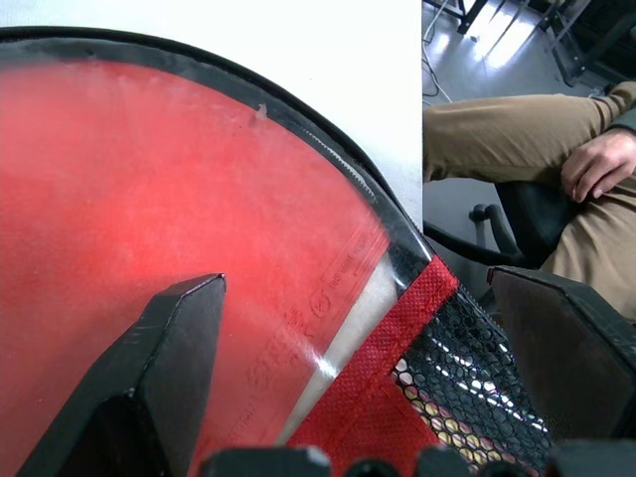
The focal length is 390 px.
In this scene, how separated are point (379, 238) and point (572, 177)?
0.724 meters

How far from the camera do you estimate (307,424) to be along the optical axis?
0.104 m

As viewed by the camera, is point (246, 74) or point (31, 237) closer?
point (31, 237)

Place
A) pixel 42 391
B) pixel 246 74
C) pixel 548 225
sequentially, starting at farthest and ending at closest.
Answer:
1. pixel 548 225
2. pixel 246 74
3. pixel 42 391

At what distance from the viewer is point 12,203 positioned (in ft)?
0.364

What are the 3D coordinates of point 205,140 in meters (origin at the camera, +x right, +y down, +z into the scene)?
(-0.041, -0.035, 0.140)

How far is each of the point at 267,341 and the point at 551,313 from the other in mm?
71

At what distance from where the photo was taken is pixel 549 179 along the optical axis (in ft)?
2.485

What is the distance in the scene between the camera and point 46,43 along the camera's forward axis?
0.449ft

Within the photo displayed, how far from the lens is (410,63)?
24.6 cm

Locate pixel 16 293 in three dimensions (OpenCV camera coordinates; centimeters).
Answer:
(-7.9, 1.4, 10.1)

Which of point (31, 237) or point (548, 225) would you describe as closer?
point (31, 237)

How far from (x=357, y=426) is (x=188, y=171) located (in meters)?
0.097

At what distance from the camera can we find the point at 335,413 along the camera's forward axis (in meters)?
0.110

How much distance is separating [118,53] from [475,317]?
15.8 cm

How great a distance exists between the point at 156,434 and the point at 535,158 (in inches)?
32.46

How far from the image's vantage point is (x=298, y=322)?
0.117 metres

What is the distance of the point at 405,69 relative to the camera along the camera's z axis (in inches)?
9.52

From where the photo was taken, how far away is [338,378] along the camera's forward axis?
11.0 cm

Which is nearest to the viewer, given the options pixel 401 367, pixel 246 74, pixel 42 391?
pixel 42 391

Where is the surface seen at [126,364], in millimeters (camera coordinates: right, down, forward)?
(-31, 20, 62)

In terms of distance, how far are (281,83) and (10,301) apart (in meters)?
0.157
